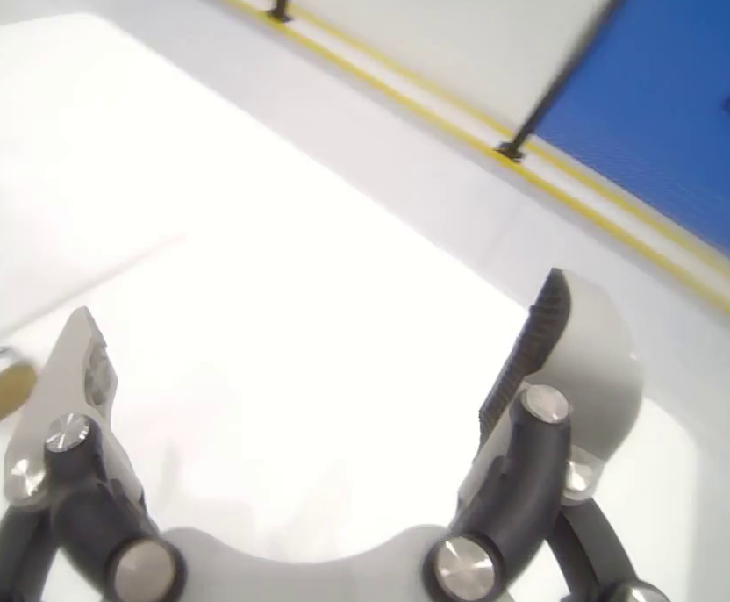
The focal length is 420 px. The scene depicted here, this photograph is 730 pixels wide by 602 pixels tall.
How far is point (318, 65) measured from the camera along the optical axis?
6.390 ft

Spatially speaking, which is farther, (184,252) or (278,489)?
(184,252)

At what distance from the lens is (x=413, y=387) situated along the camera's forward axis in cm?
38.9

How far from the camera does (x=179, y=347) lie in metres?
0.335

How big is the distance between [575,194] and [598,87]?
442 millimetres

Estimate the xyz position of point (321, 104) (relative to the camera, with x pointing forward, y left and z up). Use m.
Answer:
(1.788, 0.186, 0.860)

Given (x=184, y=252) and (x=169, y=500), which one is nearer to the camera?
(x=169, y=500)

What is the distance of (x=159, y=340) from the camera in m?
0.332

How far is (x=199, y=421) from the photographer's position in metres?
0.309

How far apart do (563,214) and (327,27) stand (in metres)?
1.493

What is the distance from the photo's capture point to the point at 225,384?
0.332 m

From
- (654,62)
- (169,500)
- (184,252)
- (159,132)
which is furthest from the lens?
(654,62)

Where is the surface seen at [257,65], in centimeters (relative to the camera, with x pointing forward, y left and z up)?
(181.5, 48.2, 107.4)

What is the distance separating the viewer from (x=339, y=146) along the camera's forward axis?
65.59 inches

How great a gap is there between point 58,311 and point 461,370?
35.8cm

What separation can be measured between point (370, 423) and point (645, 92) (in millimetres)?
1961

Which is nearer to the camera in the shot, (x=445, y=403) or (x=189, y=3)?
(x=445, y=403)

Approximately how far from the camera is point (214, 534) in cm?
27.4

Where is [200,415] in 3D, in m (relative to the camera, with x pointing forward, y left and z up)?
(0.313, 0.125, -0.087)

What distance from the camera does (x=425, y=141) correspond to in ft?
6.060

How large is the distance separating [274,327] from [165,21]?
2.148 meters

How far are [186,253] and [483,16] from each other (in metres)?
1.919

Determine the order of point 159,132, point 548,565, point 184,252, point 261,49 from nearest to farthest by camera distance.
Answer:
point 548,565 < point 184,252 < point 159,132 < point 261,49
